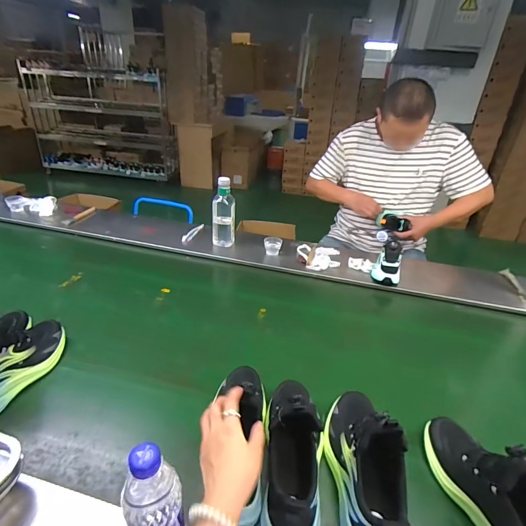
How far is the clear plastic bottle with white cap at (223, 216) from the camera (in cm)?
123.4
